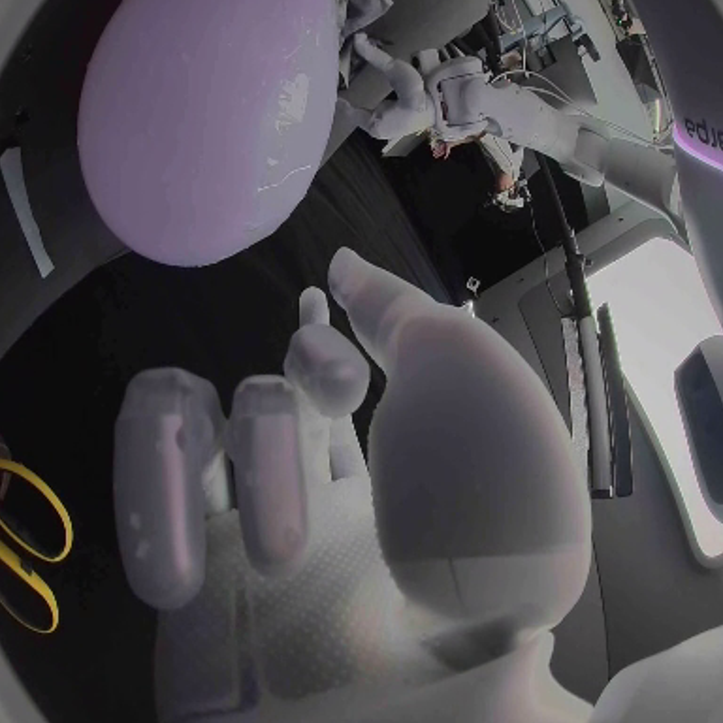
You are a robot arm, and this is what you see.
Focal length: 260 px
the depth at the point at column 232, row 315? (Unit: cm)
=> 67.1
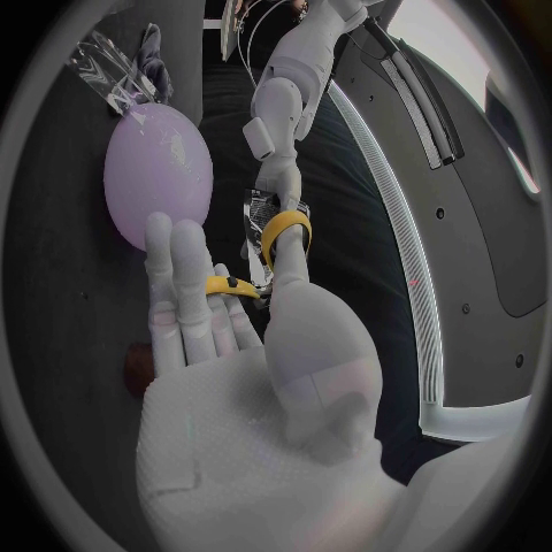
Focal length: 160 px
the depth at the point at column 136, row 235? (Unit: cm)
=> 14.2
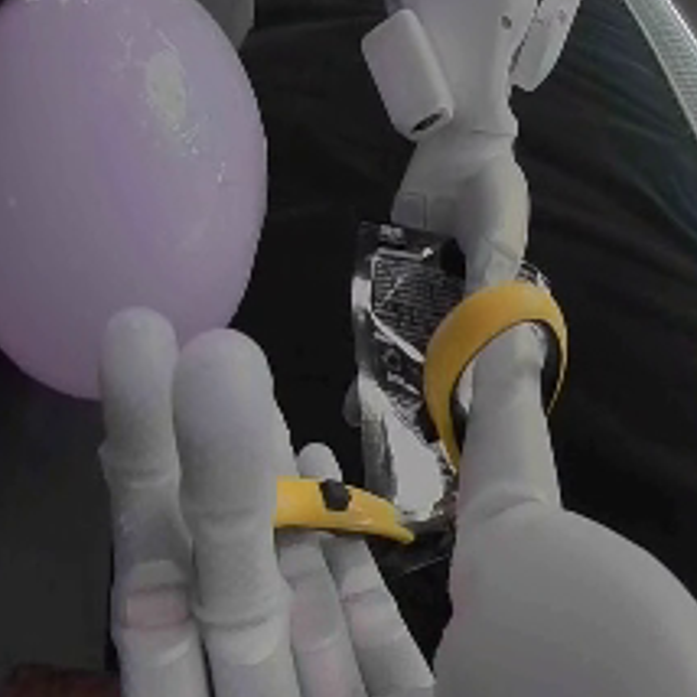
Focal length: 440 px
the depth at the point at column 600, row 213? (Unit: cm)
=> 107.5
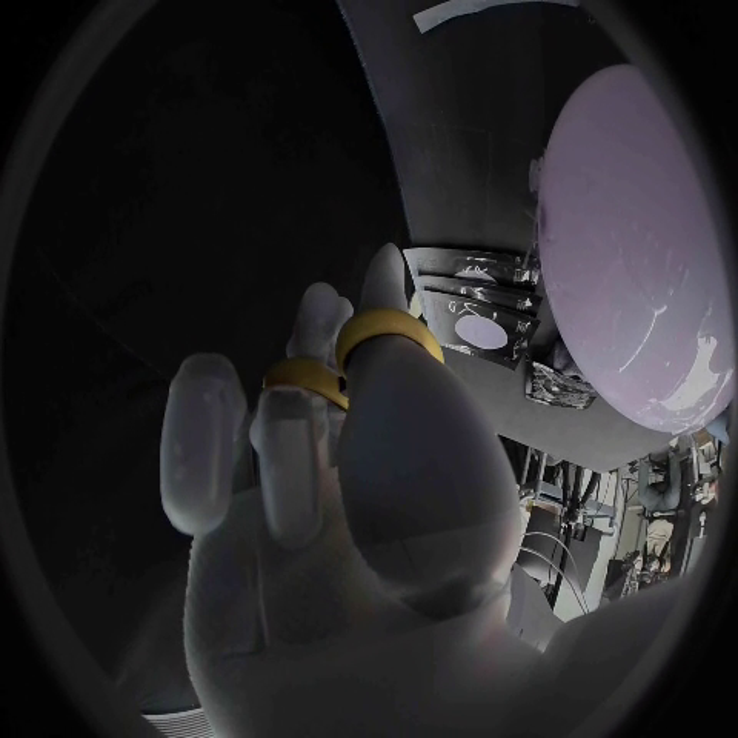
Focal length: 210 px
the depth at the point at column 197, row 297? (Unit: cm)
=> 29.4
